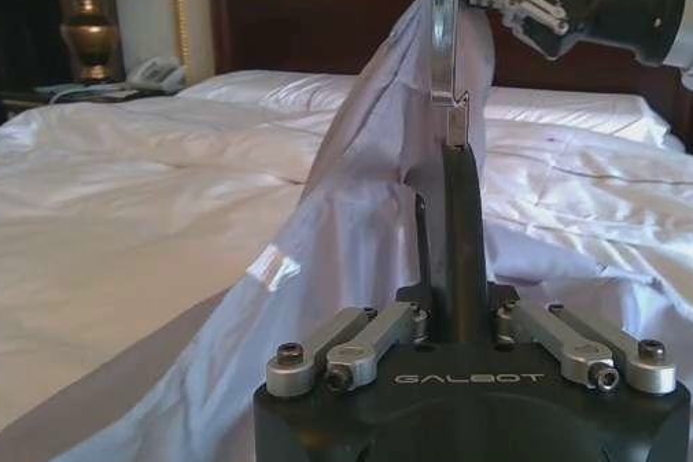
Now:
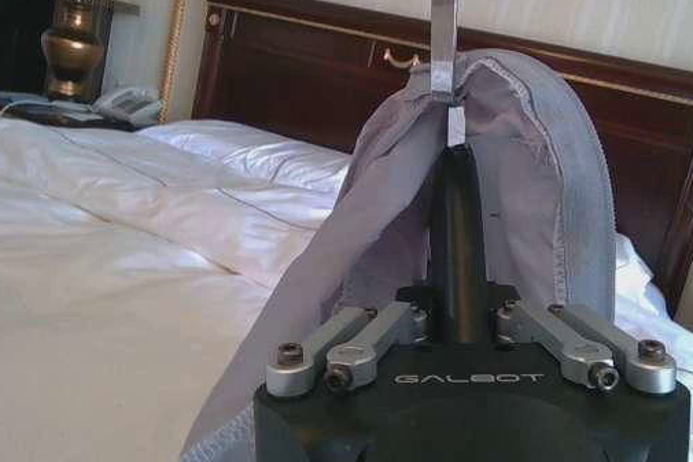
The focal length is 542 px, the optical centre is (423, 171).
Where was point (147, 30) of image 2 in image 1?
[152, 0]
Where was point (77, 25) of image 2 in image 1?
[88, 10]
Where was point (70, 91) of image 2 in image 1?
[100, 74]
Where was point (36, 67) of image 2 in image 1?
[59, 60]
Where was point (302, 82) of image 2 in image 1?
[310, 18]
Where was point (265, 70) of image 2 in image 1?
[272, 14]
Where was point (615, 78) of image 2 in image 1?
out of view
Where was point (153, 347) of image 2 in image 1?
[264, 239]
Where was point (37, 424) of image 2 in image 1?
[207, 291]
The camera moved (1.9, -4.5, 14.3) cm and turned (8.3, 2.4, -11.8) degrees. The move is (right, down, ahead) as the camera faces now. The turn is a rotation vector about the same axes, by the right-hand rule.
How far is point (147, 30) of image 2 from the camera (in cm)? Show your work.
Match in image 1: (152, 0)
Lens distortion: small
Without the rotation = (152, 0) rotated by (-8.3, -2.4, 11.8) degrees = (167, 28)
Parallax in x = 167 - 147 = 20 px
Pixels from centre = 167 - 423 = -256 px
Depth = (focal length * move right - pixels from centre * move ahead) / parallax = (542 * 1.9 - (-256) * 14.3) / 20 = (1029.8 - (-3660.8)) / 20 = 4690.6 / 20 = 234.5 cm
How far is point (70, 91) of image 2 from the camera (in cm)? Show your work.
Match in image 1: (100, 74)
Lens distortion: small
Without the rotation = (100, 74) rotated by (-8.3, -2.4, 11.8) degrees = (96, 86)
Parallax in x = 96 - 70 = 26 px
Pixels from centre = 96 - 423 = -327 px
Depth = (focal length * move right - pixels from centre * move ahead) / parallax = (542 * 1.9 - (-327) * 14.3) / 26 = (1029.8 - (-4676.1)) / 26 = 5705.9 / 26 = 219.5 cm
